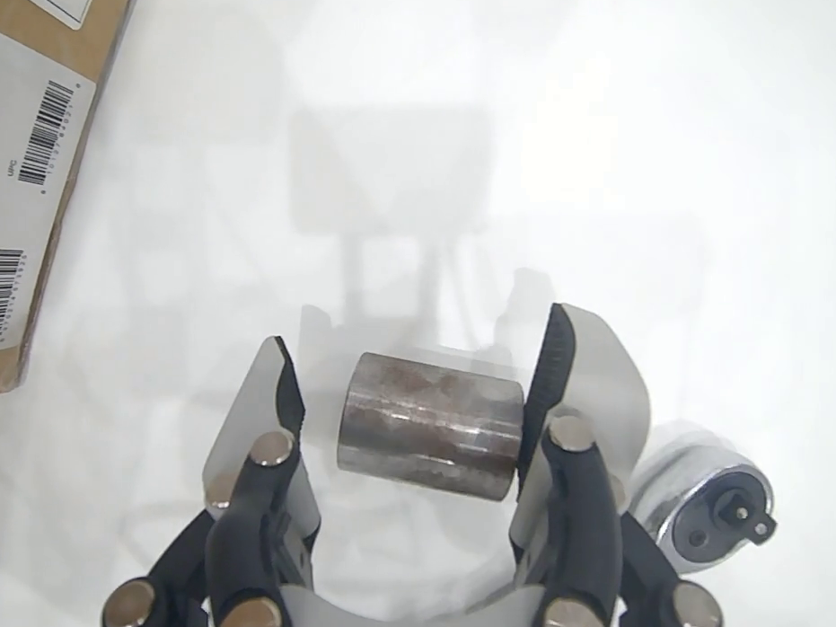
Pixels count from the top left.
The estimate for the length of the short grey metal cylinder at [435, 427] is 4.5 cm.
A grasp on the short grey metal cylinder at [435, 427] requires a jaw opening of about 3.0 cm.
